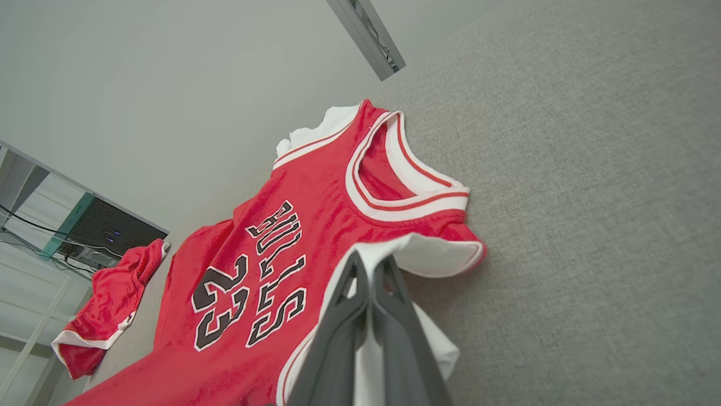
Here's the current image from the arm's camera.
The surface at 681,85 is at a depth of 169 mm.
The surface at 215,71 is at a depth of 732 mm.
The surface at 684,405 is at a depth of 94 mm.
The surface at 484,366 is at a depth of 141 mm.
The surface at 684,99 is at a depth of 164 mm.
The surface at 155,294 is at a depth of 484 mm.
